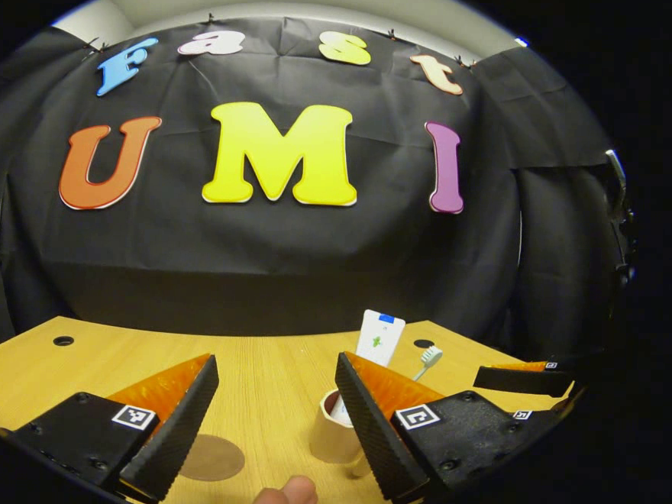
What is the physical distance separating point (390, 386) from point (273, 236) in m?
0.43

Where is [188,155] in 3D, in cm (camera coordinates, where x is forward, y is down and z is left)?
(42.0, -24.6, 30.6)

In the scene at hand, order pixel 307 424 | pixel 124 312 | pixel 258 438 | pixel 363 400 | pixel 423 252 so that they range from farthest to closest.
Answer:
pixel 423 252
pixel 124 312
pixel 307 424
pixel 258 438
pixel 363 400

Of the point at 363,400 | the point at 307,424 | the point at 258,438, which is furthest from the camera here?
the point at 307,424

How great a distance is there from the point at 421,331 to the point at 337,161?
532 millimetres

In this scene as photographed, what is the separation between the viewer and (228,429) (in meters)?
0.20

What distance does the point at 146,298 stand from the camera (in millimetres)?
392

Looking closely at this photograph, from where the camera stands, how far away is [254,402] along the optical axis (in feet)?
0.87

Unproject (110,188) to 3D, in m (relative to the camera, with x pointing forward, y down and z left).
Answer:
(0.342, -0.169, 0.475)

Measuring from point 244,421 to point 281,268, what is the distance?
13.74 inches

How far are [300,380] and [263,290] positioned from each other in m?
0.23

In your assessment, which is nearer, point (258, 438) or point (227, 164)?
point (258, 438)

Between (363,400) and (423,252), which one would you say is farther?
(423,252)

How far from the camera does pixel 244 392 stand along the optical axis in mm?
285

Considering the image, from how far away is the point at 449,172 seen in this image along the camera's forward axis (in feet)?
1.97

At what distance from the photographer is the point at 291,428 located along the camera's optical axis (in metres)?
0.22

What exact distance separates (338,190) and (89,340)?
66.8 cm

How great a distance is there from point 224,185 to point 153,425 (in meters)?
0.50

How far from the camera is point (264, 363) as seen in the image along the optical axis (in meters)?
0.38

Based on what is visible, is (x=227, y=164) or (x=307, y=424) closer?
(x=307, y=424)

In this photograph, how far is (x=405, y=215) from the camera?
1.922 feet

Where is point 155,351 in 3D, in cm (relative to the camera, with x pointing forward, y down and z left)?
(33.0, 21.9, 32.8)

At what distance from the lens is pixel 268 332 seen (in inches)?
20.19
